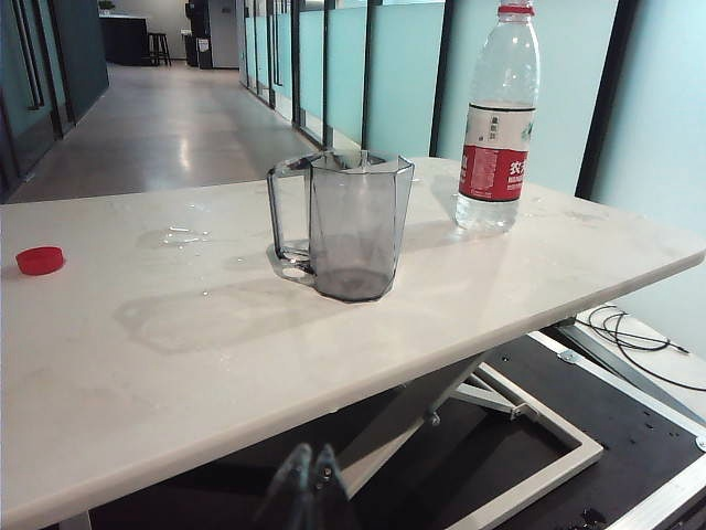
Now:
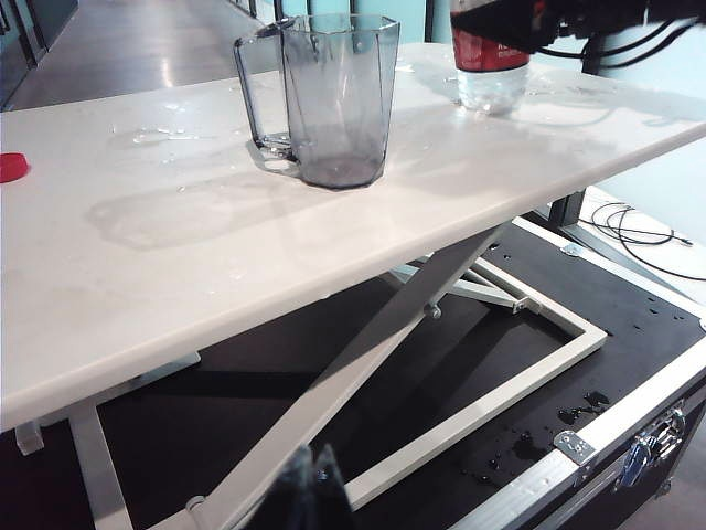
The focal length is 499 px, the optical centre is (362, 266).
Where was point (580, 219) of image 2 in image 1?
[577, 320]
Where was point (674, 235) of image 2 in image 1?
[670, 342]
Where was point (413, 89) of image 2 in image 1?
[422, 204]
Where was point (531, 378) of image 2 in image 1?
[527, 490]
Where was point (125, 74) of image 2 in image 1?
[145, 152]
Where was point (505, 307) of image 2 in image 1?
[503, 413]
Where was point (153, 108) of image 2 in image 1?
[182, 207]
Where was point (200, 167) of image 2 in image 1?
[223, 270]
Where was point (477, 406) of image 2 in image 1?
[472, 519]
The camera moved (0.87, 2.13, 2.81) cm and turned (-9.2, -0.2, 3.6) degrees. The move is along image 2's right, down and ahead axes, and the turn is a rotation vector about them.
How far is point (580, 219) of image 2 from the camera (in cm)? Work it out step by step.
In image 1: (577, 320)
Lens distortion: small
Without the rotation = (577, 320) rotated by (9.2, 0.2, -3.6) degrees = (579, 226)
Disparity in y = 226 - 219 = 7 px, too small to triangulate
Depth by eye ~ 183.5 cm
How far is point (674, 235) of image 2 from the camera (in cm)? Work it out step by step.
In image 1: (670, 342)
Lens distortion: small
Without the rotation = (670, 342) rotated by (9.2, 0.2, -3.6) degrees = (671, 242)
Disparity in y = 242 - 235 = 7 px, too small to triangulate
Depth by eye ~ 173.3 cm
